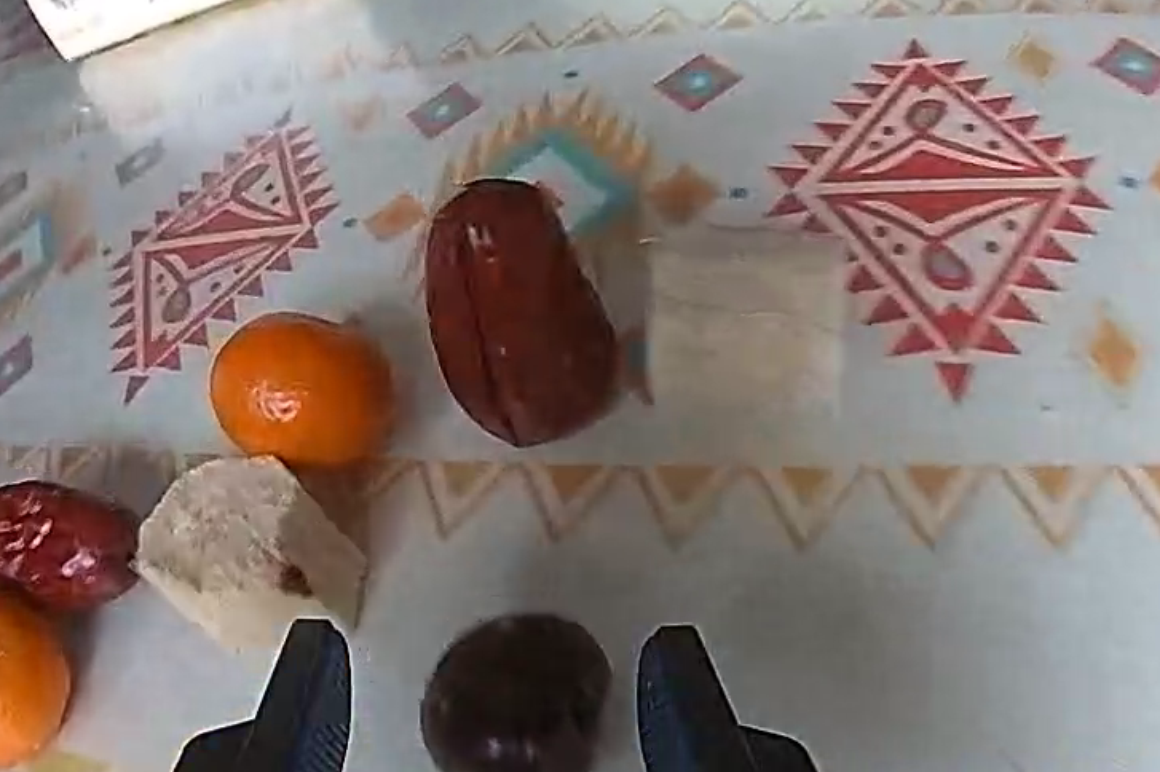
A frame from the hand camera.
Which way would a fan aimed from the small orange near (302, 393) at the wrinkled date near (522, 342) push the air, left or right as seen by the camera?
right
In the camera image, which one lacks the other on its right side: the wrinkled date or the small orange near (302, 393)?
the wrinkled date
